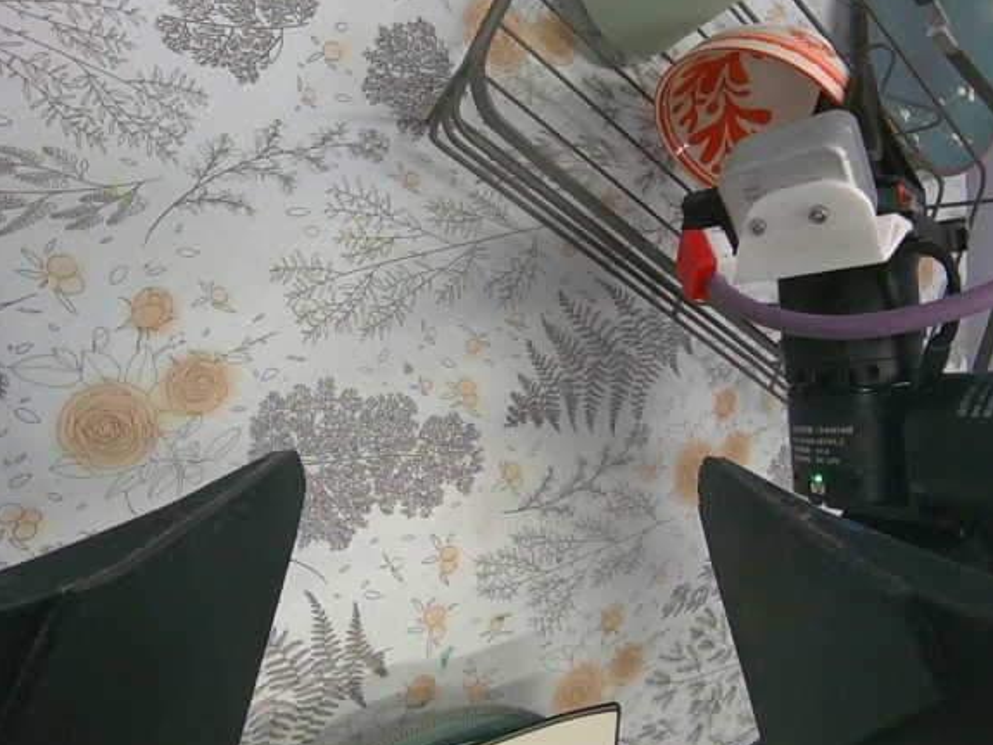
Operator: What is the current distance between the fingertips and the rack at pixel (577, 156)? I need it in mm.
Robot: 313 mm
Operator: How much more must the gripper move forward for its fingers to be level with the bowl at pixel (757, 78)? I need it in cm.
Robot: 30.2 cm
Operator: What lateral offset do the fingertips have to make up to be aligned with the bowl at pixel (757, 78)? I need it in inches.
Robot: 5.7 in to the right
